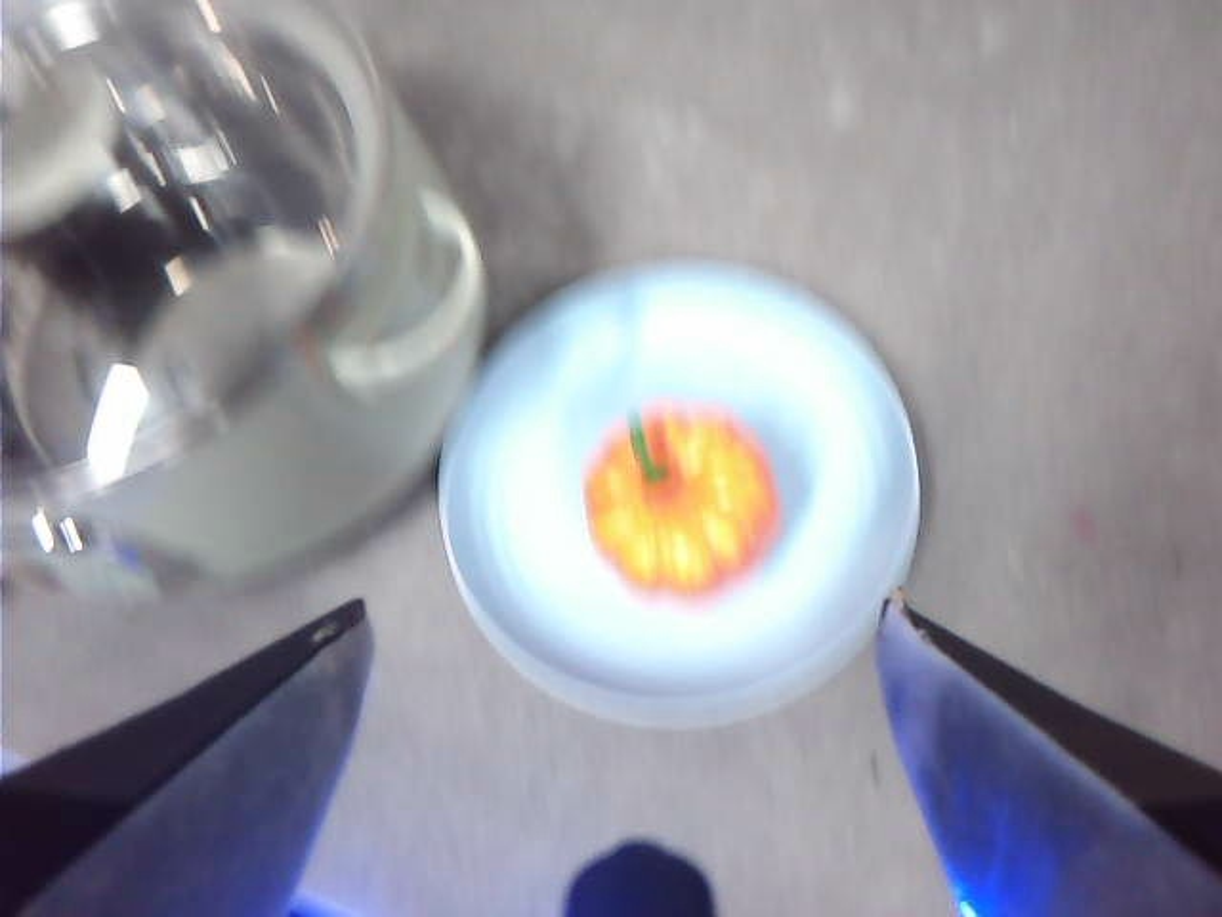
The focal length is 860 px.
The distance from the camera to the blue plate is 15.9 inches.
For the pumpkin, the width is 2.9 inches.
